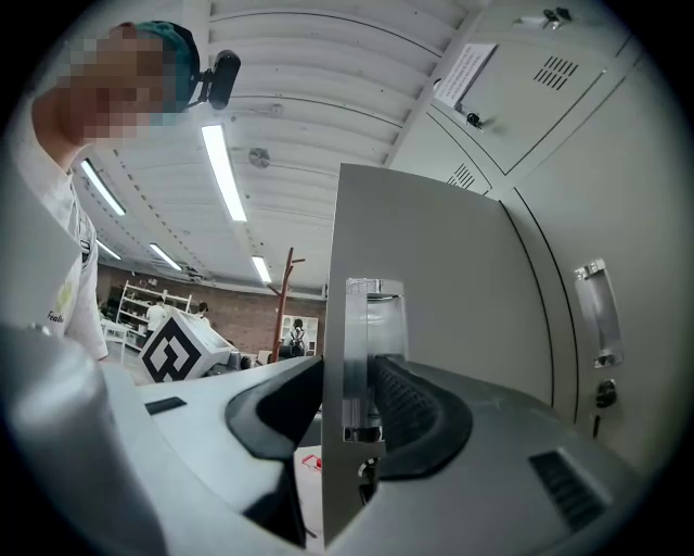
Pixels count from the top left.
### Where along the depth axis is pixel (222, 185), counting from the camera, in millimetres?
That's 1290 millimetres.

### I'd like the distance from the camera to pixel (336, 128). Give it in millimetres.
Estimated at 1217 millimetres.

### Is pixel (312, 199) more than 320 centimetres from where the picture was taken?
nope

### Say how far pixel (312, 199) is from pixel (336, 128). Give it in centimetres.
roughly 93.5 centimetres

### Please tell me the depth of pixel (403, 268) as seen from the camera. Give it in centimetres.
I'd estimate 11.0 centimetres.

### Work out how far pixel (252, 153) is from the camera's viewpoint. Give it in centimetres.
Somewhere near 105.5 centimetres.

